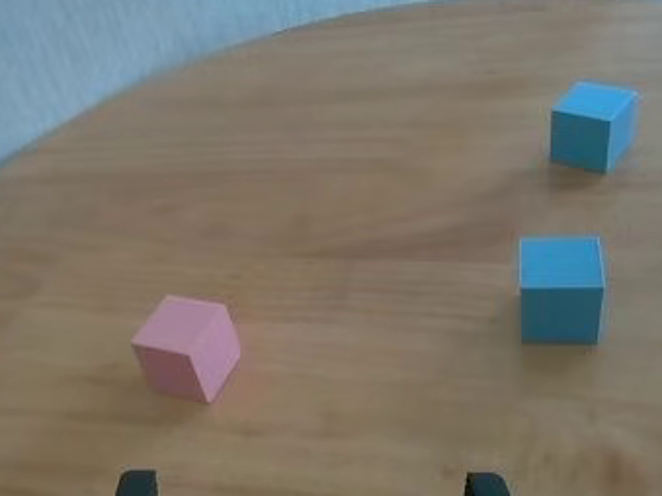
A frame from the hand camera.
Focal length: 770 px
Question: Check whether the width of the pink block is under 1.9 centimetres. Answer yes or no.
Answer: no

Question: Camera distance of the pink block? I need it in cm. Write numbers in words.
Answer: thirty centimetres

